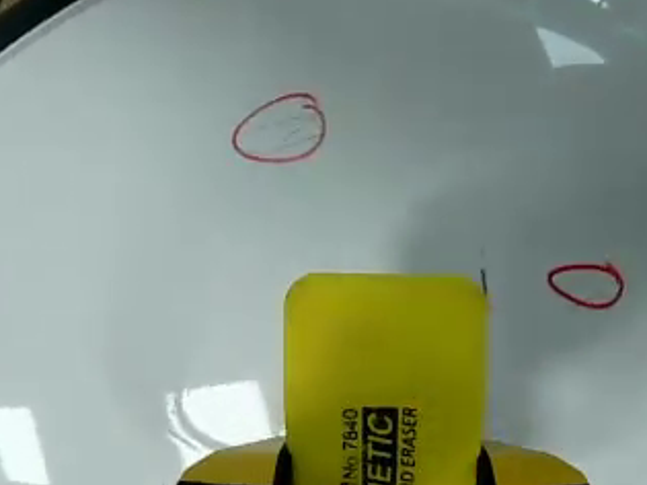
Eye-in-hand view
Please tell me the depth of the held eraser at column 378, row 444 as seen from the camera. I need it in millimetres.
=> About 84 millimetres.
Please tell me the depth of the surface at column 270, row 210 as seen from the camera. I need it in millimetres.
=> About 188 millimetres.
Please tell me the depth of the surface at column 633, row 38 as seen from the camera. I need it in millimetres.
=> About 168 millimetres.
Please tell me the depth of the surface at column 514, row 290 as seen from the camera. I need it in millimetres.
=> About 165 millimetres.
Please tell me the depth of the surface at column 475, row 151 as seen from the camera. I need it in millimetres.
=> About 176 millimetres.
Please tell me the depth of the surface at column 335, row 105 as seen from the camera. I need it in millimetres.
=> About 190 millimetres.
